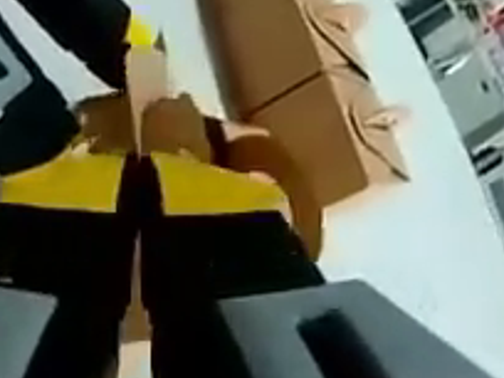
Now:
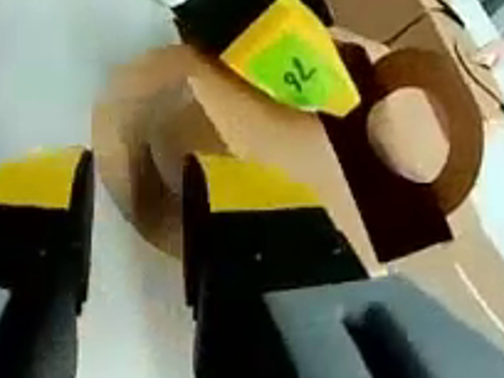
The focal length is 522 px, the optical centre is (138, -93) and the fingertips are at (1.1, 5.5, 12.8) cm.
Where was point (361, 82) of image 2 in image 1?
[219, 158]
